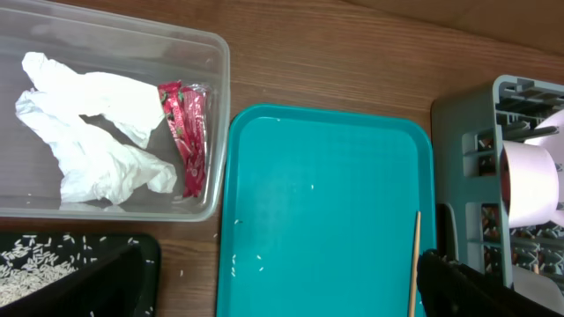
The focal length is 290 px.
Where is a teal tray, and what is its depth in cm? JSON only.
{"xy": [330, 187], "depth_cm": 39.6}
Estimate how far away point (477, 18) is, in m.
0.471
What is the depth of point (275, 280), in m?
0.361
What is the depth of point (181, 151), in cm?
33.2
